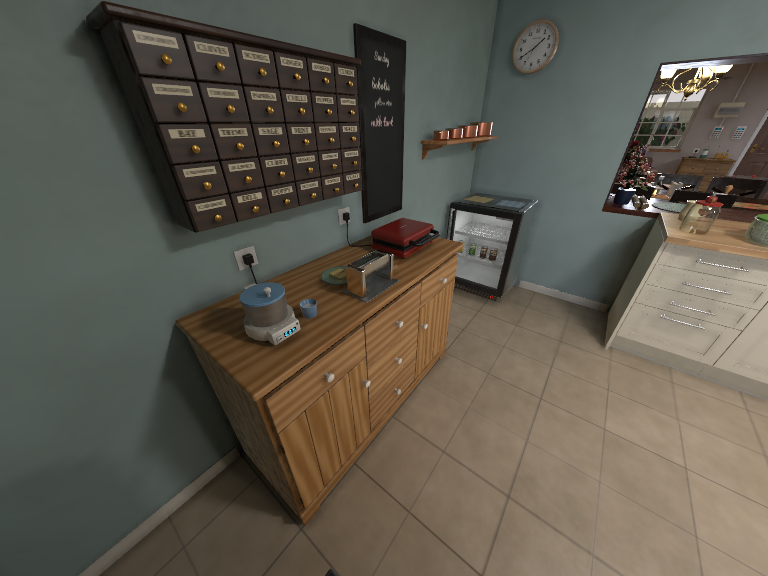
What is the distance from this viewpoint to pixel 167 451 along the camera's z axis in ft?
3.674

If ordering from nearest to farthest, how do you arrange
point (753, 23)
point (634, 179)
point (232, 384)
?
point (232, 384) → point (753, 23) → point (634, 179)

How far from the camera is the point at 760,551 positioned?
1092mm

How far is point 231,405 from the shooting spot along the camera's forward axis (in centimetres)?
106.3

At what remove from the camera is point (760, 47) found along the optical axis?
4.893 ft

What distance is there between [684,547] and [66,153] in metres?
2.472

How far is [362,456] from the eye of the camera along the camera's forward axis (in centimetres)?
141.6

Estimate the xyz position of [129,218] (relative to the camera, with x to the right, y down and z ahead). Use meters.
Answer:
(-0.753, -0.206, 0.807)

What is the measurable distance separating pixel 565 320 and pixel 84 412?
2.943 meters

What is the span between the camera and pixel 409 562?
3.521 feet

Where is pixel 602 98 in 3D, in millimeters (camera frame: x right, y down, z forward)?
(1550, -1344, 1936)

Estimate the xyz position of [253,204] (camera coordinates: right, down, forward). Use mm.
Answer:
(-446, -285, 932)

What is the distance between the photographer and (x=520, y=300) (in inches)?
104.03

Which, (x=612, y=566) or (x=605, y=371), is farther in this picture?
(x=605, y=371)

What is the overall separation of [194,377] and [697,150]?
29.885 ft

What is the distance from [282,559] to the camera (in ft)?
3.555

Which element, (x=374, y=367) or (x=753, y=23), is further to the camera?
(x=753, y=23)

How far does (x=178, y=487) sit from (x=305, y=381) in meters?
0.947

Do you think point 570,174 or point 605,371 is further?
point 570,174

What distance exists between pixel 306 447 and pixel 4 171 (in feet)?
3.561

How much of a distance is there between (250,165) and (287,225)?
0.367 metres

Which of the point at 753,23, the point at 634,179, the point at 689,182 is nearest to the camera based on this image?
the point at 753,23

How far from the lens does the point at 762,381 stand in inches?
63.36
